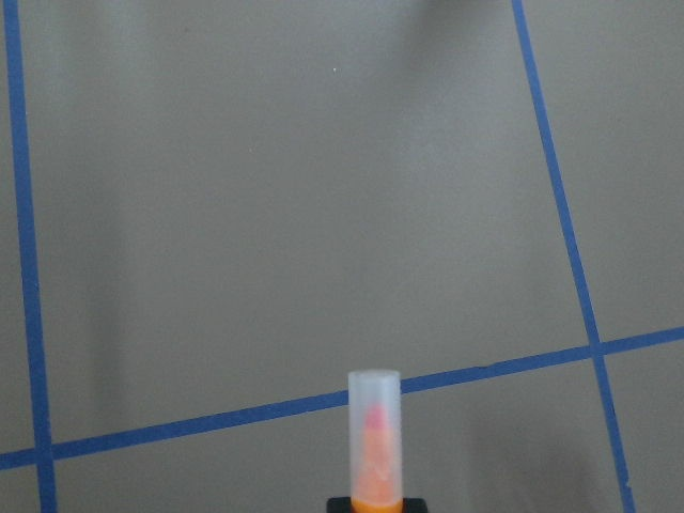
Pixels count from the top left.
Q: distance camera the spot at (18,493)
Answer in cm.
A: 31.8 cm
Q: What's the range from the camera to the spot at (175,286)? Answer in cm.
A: 35.9 cm
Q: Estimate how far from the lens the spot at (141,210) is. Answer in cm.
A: 36.4 cm
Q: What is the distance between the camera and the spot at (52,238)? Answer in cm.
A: 34.9 cm
